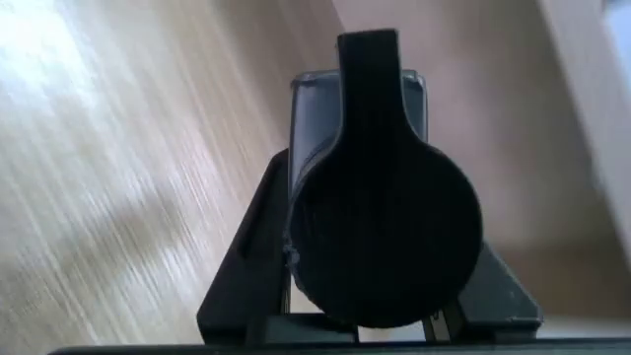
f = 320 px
Please report the distance between the lens and the spot at pixel (106, 319).
=> 21.3 cm
Give me the range from the camera to the spot at pixel (144, 320).
=> 22.8 cm
Could you tell me how far apart the spot at pixel (190, 332) and the spot at pixel (27, 149) really are?
=> 16.8 cm
Say the depth of the spot at pixel (27, 149).
=> 19.6 cm
camera to the spot at pixel (190, 332) distance pls
=> 24.9 cm
how far away is the spot at pixel (186, 303) from the spot at pixel (179, 323)
=> 1.5 cm
